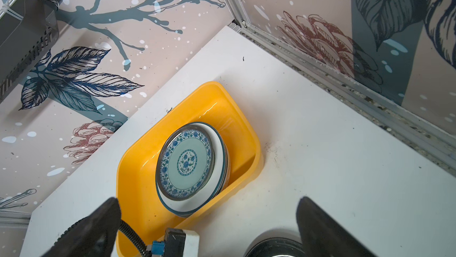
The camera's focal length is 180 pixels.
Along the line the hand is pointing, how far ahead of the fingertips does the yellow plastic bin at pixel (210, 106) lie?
About 37.1 cm

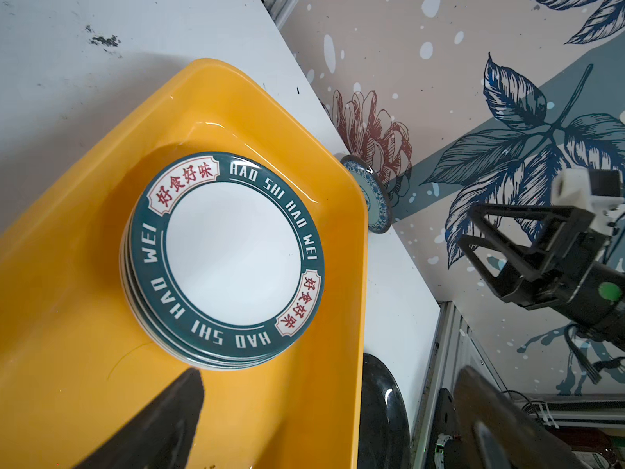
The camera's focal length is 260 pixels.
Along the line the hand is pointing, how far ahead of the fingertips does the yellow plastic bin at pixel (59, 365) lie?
About 4.9 cm

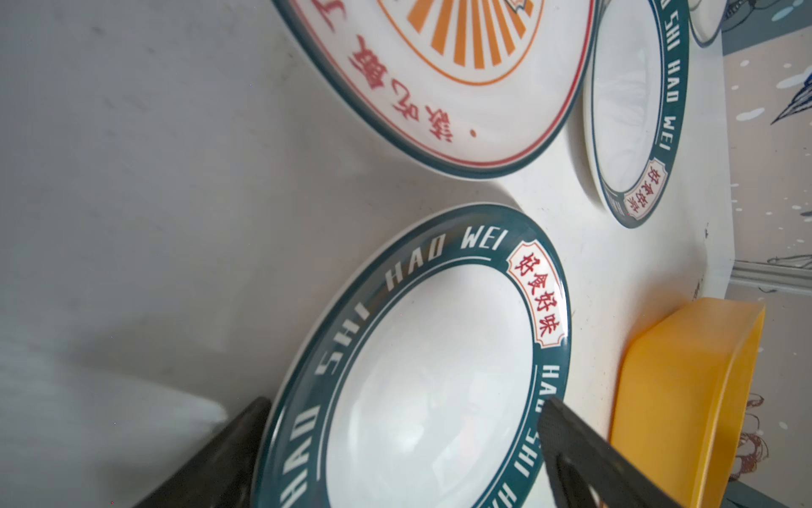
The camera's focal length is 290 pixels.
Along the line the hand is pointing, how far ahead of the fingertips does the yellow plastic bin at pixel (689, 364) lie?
About 11.8 cm

